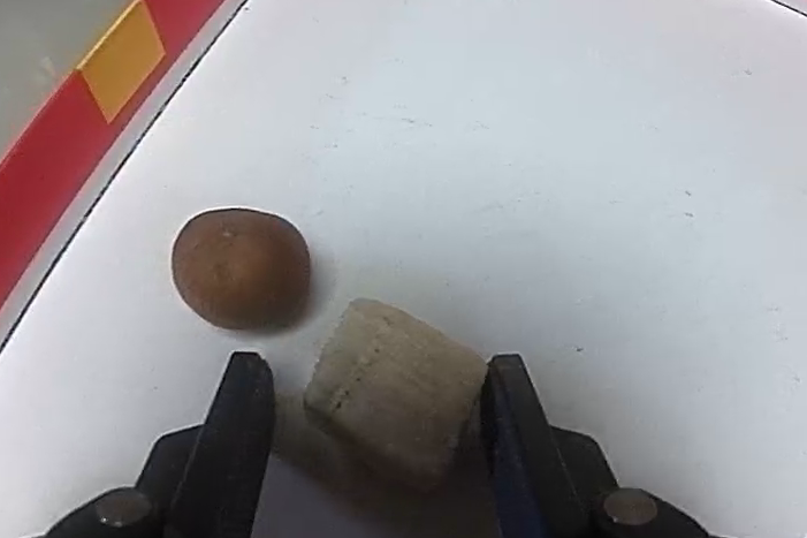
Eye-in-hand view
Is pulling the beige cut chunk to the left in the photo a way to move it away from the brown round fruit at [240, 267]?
no
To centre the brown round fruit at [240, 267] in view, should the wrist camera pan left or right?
left
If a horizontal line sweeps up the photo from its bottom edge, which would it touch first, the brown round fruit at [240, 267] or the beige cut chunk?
the beige cut chunk
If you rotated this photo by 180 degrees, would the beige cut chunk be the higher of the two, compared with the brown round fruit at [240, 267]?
yes
